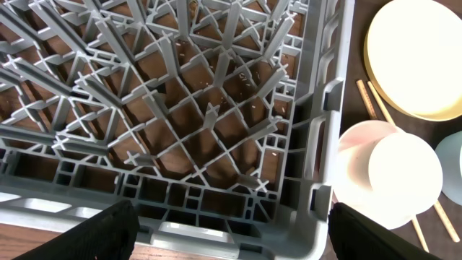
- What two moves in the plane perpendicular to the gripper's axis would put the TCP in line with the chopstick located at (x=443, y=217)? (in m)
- Go 0.283 m to the right and 0.170 m down.
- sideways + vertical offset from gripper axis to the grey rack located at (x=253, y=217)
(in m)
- The alignment correction needed for the grey rack located at (x=253, y=217) in the gripper's own frame is 0.023 m to the right and 0.133 m down.
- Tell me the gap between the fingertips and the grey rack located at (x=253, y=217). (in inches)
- Close to 7.2 in.
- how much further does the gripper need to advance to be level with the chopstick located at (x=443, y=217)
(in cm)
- Approximately 15.9 cm.
